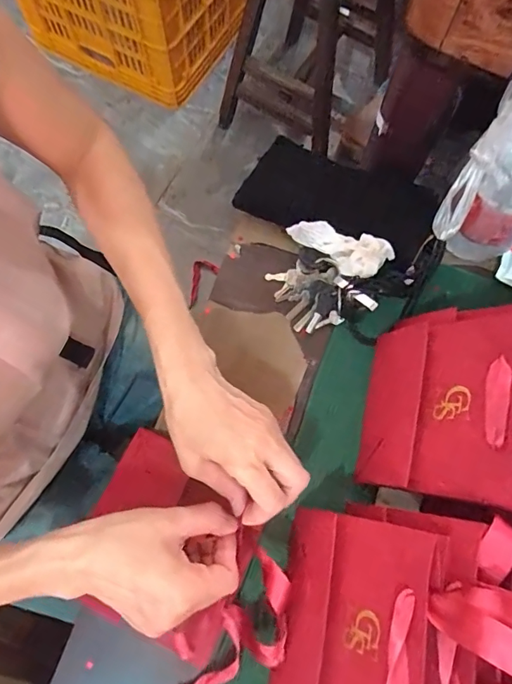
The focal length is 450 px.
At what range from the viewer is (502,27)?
0.33 m

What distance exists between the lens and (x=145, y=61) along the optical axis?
1.03 meters

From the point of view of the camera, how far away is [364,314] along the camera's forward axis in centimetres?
43.7

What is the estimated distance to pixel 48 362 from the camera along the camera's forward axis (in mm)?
383

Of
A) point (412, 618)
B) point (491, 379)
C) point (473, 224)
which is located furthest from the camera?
point (473, 224)

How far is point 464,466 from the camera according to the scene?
0.33 meters

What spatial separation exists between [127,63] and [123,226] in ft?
3.01

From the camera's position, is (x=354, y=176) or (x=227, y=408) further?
(x=354, y=176)

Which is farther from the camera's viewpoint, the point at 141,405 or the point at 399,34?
the point at 399,34

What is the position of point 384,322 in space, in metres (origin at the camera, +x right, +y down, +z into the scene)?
(0.124, -0.019, 0.438)

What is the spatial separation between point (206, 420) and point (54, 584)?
0.489 feet

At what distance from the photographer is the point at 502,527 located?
28.2cm

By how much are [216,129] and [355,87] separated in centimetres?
40.8

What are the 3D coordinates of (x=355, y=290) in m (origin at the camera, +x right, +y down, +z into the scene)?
(0.096, -0.050, 0.434)

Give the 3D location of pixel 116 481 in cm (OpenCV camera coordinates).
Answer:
(-11.8, 11.8, 38.3)

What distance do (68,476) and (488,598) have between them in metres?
0.39

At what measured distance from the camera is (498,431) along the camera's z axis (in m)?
0.31

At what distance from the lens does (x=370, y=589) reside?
12.10 inches

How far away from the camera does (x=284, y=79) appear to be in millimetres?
929

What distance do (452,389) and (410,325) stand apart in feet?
0.23

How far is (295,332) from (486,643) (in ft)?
0.92

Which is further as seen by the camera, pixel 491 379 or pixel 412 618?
pixel 491 379

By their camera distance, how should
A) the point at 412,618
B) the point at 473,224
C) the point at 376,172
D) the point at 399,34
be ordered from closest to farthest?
the point at 412,618
the point at 473,224
the point at 376,172
the point at 399,34
